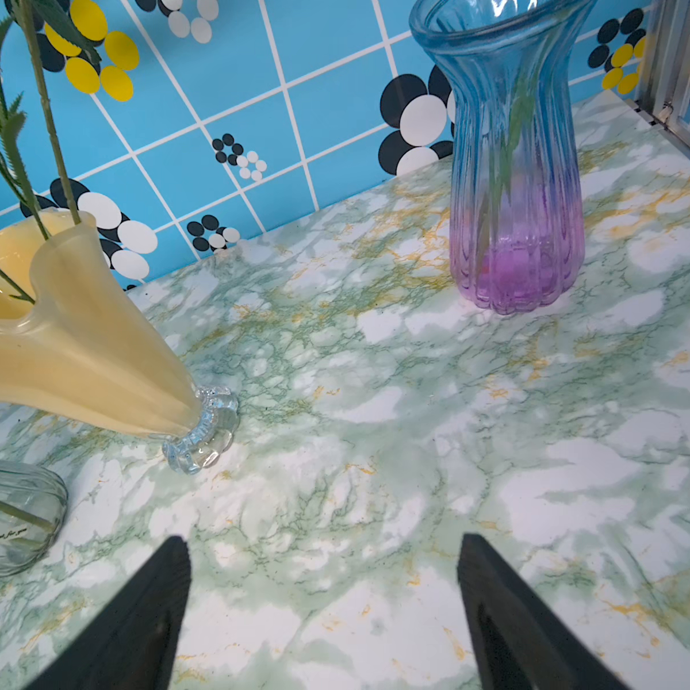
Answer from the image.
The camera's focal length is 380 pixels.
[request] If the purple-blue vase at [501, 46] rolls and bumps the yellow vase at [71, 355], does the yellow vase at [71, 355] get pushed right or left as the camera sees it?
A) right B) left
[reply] B
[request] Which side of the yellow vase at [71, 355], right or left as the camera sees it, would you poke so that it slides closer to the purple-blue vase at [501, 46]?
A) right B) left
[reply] B
